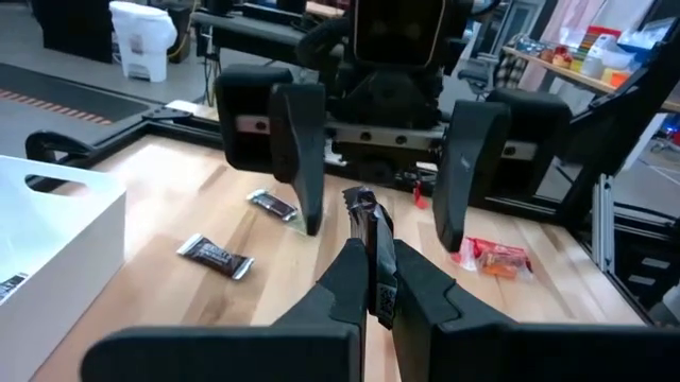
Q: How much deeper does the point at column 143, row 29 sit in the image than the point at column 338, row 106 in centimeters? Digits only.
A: 298.3
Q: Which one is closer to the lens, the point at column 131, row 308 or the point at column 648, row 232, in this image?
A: point at column 131, row 308
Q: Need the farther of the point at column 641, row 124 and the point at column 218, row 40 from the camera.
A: point at column 218, row 40
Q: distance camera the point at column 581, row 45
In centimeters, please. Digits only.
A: 217.9
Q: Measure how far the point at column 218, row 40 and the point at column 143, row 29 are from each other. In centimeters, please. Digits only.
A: 298.0
